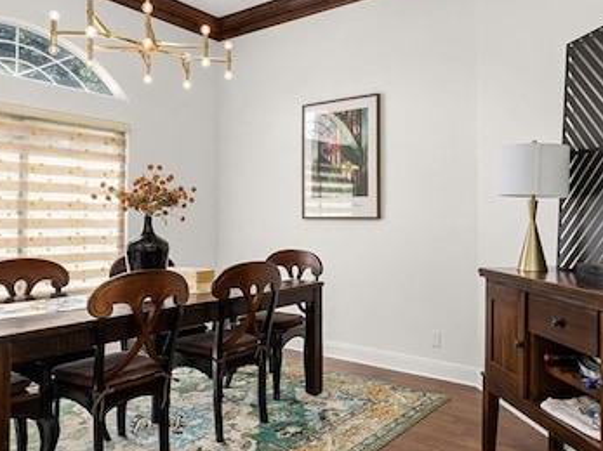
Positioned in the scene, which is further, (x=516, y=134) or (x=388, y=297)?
(x=388, y=297)

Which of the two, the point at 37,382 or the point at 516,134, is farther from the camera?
the point at 516,134

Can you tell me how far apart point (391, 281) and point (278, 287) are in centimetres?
152

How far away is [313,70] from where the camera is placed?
484cm

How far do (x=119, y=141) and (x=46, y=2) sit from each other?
1.18m

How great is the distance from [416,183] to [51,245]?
297cm

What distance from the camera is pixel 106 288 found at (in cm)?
211

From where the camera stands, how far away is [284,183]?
16.5 ft

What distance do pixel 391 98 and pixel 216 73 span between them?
2.11 metres

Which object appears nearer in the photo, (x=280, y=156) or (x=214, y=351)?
(x=214, y=351)

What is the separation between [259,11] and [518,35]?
2698 mm

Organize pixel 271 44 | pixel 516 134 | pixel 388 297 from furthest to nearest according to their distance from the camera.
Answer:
1. pixel 271 44
2. pixel 388 297
3. pixel 516 134

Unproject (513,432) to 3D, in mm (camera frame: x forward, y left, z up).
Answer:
(2918, -1221, -1196)

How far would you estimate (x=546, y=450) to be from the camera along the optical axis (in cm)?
268

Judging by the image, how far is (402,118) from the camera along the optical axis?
14.1 ft

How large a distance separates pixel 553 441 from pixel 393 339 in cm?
173

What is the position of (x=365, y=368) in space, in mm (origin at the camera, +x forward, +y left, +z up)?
(4271, -539, -1201)

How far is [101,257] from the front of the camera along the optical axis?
450cm

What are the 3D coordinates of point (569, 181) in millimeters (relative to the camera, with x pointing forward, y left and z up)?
(2595, -1351, 222)

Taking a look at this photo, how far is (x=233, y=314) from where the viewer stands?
9.52 ft

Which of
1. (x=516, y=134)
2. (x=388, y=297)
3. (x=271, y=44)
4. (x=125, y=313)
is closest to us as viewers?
(x=125, y=313)

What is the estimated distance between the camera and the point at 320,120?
15.6 ft

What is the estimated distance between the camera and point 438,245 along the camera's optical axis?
4.06m
